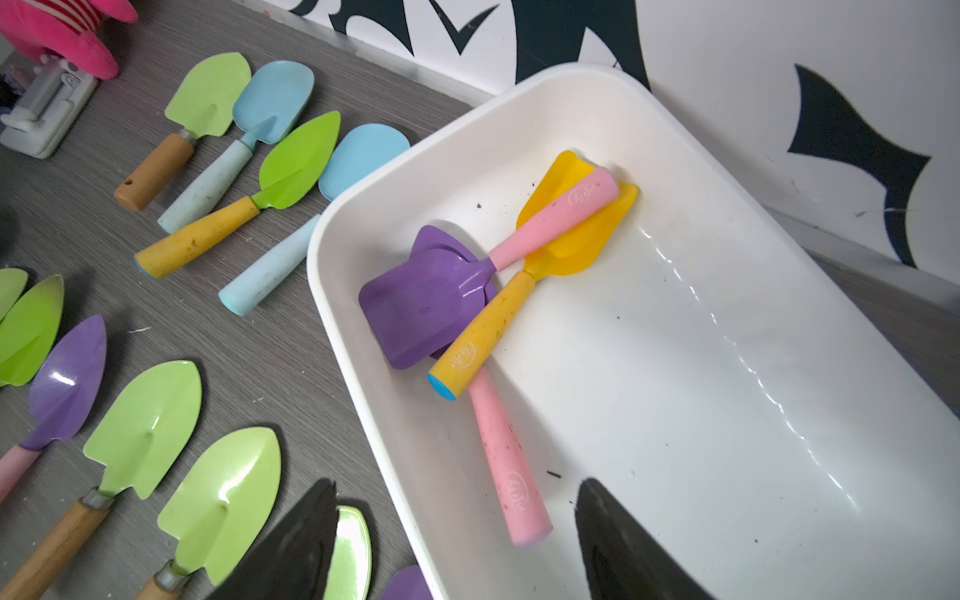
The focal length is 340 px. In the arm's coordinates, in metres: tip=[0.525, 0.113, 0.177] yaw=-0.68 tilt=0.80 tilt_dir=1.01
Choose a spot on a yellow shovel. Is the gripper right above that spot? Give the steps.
Yellow shovel: at (486, 331)
Where the gripper would land: (488, 456)
Offset right in the image ≈ 0.000 m
Offset up in the image ≈ 0.073 m
Image right, in the arm's axes = (cos(yaw), sin(yaw)) = (cos(-0.68), sin(-0.68)) = (0.778, -0.629)
Image up, in the arm's axes = (-sin(yaw), cos(yaw)) = (0.629, 0.778)
Move = offset right * image right + offset up * image up = 0.000 * (0.778, -0.629) + 0.073 * (0.629, 0.778) = (0.046, 0.057) m
Goal = tip + move = (0.525, 0.113) + (0.046, 0.057) = (0.571, 0.170) m
Distance to move = sqrt(0.046^2 + 0.057^2) = 0.073 m
Lined up (within 0.02 m)? 0.073 >= 0.02, so no
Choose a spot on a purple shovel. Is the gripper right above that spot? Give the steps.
Purple shovel: at (421, 306)
Where the gripper would land: (488, 456)
Offset right in the image ≈ -0.048 m
Offset up in the image ≈ 0.095 m
Image right, in the arm's axes = (cos(yaw), sin(yaw)) = (cos(-0.68), sin(-0.68)) = (0.778, -0.629)
Image up, in the arm's axes = (-sin(yaw), cos(yaw)) = (0.629, 0.778)
Move = offset right * image right + offset up * image up = -0.048 * (0.778, -0.629) + 0.095 * (0.629, 0.778) = (0.022, 0.104) m
Goal = tip + move = (0.525, 0.113) + (0.022, 0.104) = (0.547, 0.217) m
Distance to move = sqrt(0.022^2 + 0.104^2) = 0.106 m
Lined up (within 0.02 m)? 0.106 >= 0.02, so no
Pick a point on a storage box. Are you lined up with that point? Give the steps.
Storage box: at (676, 396)
Where the gripper would land: (488, 456)
Offset right in the image ≈ 0.129 m
Offset up in the image ≈ 0.036 m
Image right, in the arm's axes = (cos(yaw), sin(yaw)) = (cos(-0.68), sin(-0.68)) = (0.778, -0.629)
Image up, in the arm's axes = (-sin(yaw), cos(yaw)) = (0.629, 0.778)
Move = offset right * image right + offset up * image up = 0.129 * (0.778, -0.629) + 0.036 * (0.629, 0.778) = (0.123, -0.053) m
Goal = tip + move = (0.525, 0.113) + (0.123, -0.053) = (0.648, 0.060) m
Distance to move = sqrt(0.123^2 + (-0.053)^2) = 0.134 m
Lined up (within 0.02 m)? 0.134 >= 0.02, so no
